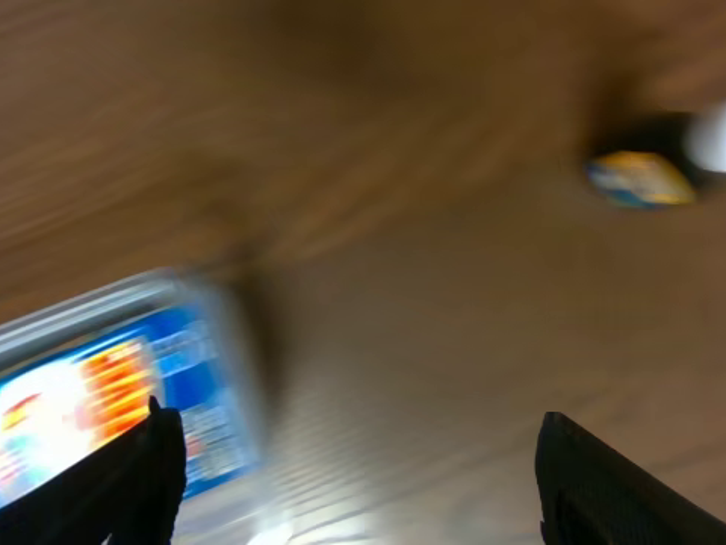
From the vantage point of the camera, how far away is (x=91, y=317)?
0.295m

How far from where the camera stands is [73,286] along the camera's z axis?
29.5 cm

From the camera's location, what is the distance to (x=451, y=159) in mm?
306

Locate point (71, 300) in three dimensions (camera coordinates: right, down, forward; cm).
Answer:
(-17.6, 1.7, 29.5)

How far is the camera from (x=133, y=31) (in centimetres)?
29.2

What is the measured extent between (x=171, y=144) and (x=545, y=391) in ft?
0.914

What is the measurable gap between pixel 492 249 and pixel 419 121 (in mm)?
91

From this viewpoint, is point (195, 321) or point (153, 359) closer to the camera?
point (153, 359)

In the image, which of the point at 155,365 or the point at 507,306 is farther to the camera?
the point at 507,306

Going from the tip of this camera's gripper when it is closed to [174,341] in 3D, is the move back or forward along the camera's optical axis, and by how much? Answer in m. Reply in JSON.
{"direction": "forward", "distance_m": 0.186}

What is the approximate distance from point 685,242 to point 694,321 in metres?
0.051

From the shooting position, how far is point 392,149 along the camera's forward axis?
11.95 inches

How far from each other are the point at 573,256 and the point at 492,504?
6.55 inches

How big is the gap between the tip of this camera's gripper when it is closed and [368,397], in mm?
217

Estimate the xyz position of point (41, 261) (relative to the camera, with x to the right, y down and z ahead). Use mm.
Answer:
(-194, -7, 293)

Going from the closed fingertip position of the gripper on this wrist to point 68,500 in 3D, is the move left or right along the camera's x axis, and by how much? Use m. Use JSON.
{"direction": "left", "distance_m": 0.036}

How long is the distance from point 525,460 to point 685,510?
0.905ft

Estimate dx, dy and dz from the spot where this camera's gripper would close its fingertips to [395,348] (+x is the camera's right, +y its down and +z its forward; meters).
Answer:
(0.021, 0.013, 0.212)

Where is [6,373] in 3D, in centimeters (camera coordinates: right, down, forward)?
(-20.0, 5.7, 27.3)

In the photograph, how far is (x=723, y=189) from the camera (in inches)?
12.41

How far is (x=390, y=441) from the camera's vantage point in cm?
30.8

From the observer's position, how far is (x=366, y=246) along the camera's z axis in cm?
30.4

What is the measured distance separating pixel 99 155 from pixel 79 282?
78 mm

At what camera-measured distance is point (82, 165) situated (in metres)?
0.293
